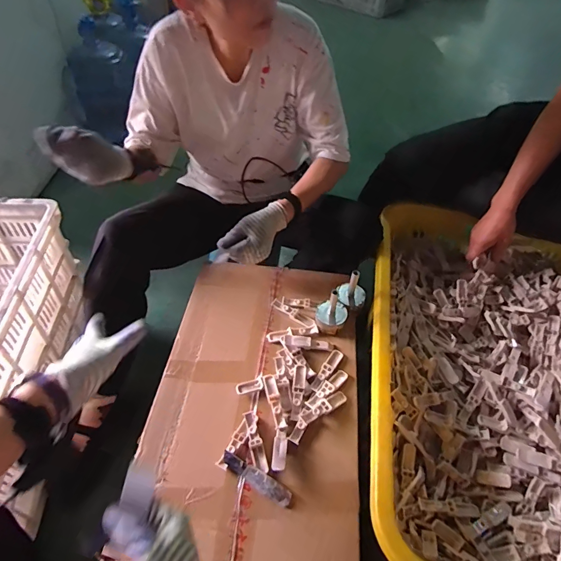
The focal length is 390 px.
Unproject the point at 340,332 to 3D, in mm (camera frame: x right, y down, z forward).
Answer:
(128, 111, 837)

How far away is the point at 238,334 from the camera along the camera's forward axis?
0.842m

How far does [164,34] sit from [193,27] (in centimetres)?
6.7

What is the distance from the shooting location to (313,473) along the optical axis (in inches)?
25.87

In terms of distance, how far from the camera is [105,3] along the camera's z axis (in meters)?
2.254

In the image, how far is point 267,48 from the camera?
2.890 feet

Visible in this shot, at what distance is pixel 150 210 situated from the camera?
982 millimetres

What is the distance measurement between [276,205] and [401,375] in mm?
451

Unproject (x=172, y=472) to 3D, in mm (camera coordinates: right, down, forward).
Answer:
(-178, 318, 650)

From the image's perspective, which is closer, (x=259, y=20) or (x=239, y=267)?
(x=259, y=20)

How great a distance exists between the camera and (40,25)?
183.8 centimetres

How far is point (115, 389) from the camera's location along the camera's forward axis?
1020mm

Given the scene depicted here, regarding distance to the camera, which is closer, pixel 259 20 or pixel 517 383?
pixel 259 20

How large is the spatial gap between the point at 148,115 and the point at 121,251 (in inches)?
13.19

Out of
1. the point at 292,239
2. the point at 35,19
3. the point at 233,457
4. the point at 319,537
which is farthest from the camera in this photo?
the point at 35,19

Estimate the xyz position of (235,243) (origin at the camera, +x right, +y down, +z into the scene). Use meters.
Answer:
(-0.097, -0.079, 0.843)

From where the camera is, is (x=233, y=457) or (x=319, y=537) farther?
(x=233, y=457)

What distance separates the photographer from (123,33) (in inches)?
84.83

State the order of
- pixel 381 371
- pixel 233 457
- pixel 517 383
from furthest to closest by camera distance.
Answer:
pixel 517 383 → pixel 381 371 → pixel 233 457

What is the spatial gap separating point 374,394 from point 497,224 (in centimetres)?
55.8

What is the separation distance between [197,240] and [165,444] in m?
0.588

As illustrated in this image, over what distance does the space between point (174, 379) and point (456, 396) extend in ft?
1.869

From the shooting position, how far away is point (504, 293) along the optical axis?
39.30 inches
